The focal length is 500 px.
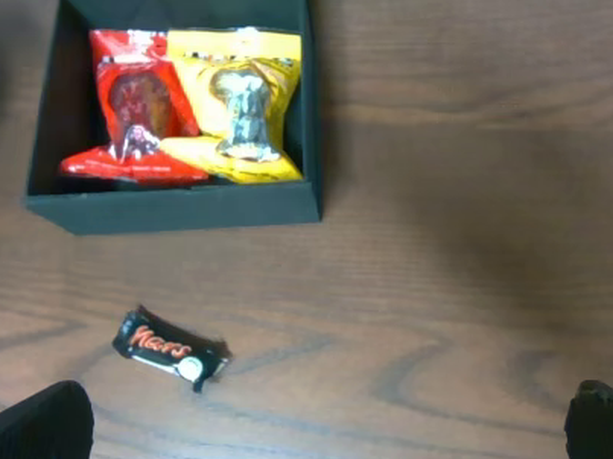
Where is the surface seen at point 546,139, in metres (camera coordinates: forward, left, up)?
(0.395, -0.196, 0.074)

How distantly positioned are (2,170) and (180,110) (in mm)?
176

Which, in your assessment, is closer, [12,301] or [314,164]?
[314,164]

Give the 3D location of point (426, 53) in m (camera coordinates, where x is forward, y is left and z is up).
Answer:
(0.433, -0.106, 0.154)

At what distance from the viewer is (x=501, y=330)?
0.35 metres

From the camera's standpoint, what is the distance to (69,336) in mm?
386

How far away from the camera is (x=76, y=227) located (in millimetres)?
391

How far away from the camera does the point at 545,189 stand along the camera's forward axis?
382 millimetres

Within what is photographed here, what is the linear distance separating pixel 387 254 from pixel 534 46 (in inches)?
9.03

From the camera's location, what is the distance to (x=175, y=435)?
35.4 cm

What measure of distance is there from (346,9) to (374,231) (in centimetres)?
21.7

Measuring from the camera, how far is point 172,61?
40.0cm

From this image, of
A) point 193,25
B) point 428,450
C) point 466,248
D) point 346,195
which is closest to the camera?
point 428,450

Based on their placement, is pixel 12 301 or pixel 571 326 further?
pixel 12 301

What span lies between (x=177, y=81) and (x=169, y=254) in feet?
0.45

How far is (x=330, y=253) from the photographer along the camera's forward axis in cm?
38.5

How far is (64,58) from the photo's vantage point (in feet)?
1.31

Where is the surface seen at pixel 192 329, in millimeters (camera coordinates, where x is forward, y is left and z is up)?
(377, 86, -76)

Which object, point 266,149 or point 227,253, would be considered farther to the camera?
point 227,253

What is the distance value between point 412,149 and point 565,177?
12.2 cm

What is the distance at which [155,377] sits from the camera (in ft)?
1.21

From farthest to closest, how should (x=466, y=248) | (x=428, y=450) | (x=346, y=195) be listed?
(x=346, y=195) → (x=466, y=248) → (x=428, y=450)
